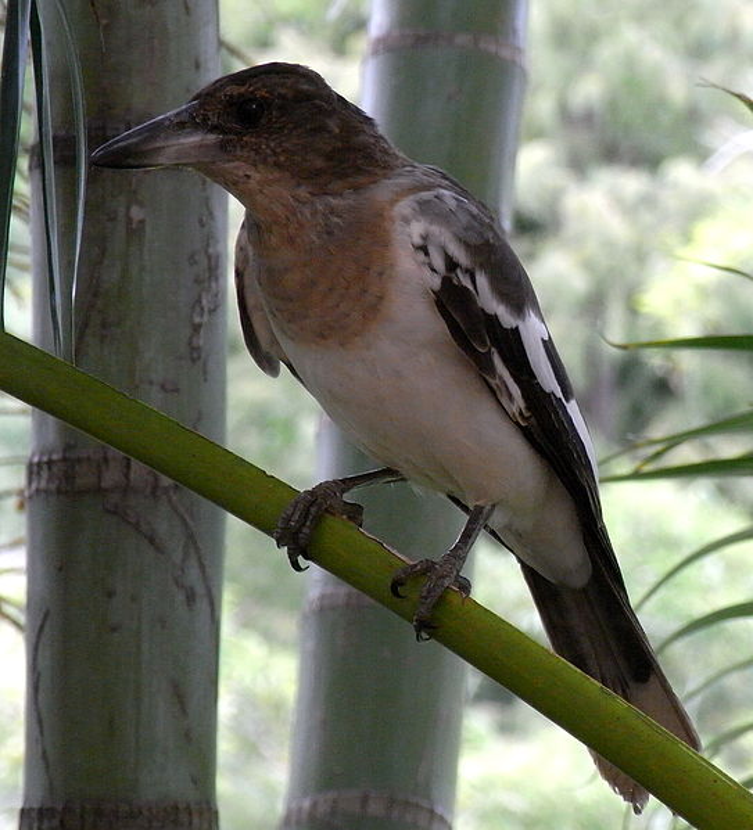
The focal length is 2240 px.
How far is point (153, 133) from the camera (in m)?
0.66
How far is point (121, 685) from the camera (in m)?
0.65
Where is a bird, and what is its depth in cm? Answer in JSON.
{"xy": [413, 356], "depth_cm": 71.1}
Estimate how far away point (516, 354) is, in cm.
73.2
